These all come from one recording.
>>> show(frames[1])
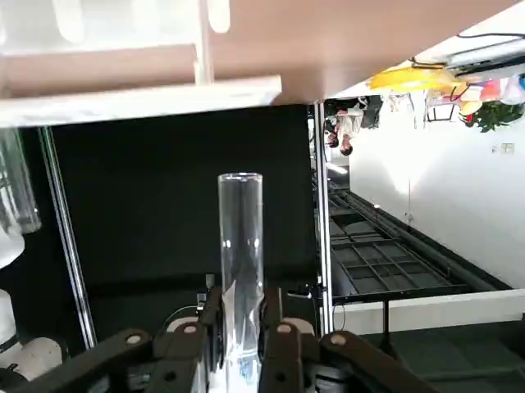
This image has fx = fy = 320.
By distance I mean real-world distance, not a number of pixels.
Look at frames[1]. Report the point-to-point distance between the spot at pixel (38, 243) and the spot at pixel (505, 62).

approx 1626mm

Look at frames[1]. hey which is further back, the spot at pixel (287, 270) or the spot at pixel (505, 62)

The spot at pixel (287, 270) is the farther one.

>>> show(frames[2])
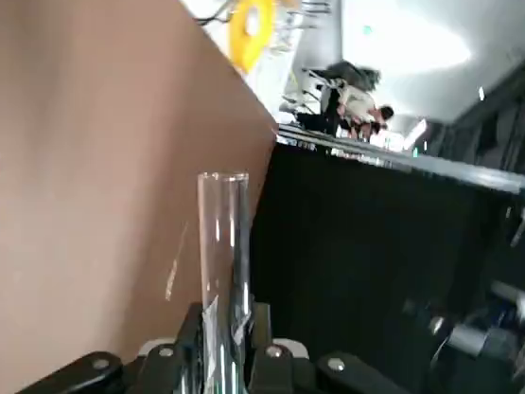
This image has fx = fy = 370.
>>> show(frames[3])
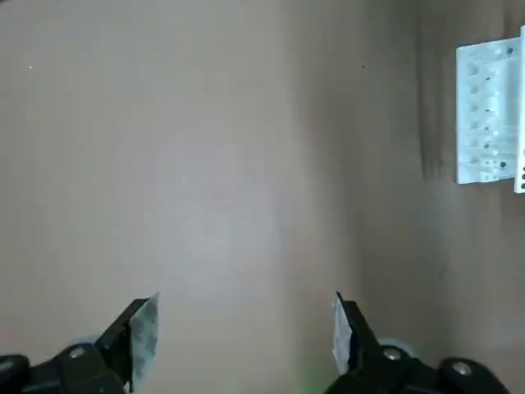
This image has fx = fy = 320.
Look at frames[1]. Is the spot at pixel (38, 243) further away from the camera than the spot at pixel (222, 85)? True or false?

true

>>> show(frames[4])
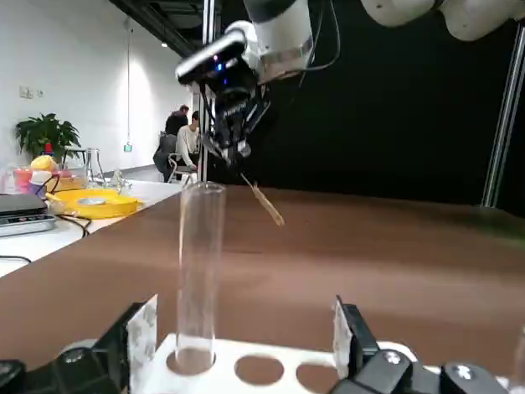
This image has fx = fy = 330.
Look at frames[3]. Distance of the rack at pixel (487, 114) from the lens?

That's 508mm.

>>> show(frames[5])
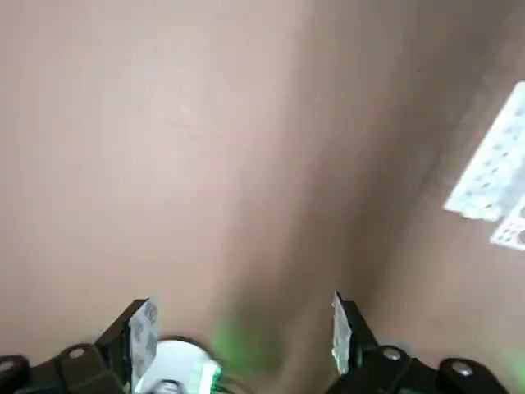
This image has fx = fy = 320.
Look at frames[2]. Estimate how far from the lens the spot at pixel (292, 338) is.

That's 1377mm.

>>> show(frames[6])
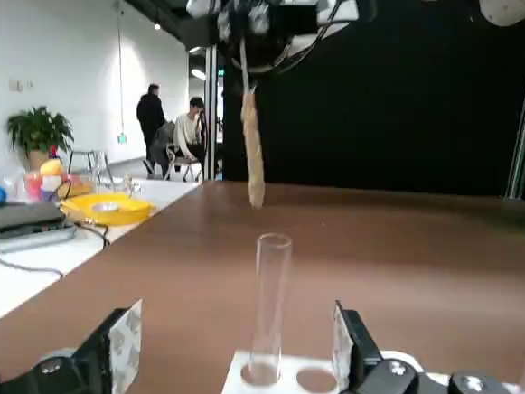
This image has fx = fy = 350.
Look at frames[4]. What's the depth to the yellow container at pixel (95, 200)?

Around 785mm.

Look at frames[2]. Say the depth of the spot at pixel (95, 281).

Its depth is about 557mm.

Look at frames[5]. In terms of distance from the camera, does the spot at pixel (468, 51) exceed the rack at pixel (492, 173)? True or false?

false

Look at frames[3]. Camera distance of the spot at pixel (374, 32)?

500mm from the camera.

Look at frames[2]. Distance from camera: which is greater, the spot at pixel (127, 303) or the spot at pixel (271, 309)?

The spot at pixel (271, 309), it's more distant.

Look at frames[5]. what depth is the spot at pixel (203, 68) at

466mm from the camera.

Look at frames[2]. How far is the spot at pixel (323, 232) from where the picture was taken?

Somewhere near 1383mm.

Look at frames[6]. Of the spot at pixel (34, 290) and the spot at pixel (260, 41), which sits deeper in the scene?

The spot at pixel (34, 290) is farther.

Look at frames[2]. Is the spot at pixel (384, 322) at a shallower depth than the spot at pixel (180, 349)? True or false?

false

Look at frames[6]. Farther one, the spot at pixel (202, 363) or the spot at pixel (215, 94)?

I'd go with the spot at pixel (215, 94).

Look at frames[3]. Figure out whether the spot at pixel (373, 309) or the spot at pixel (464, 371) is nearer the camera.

The spot at pixel (464, 371) is closest.

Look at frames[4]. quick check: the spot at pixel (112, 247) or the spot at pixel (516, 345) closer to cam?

The spot at pixel (516, 345), by the look of it.

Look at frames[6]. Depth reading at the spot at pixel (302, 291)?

Its depth is about 509mm.

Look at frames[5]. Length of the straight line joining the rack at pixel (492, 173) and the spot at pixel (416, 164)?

About 127mm, straight-line.

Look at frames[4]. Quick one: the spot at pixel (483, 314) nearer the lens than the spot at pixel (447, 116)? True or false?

true

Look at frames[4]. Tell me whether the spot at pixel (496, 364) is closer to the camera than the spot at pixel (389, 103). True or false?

true

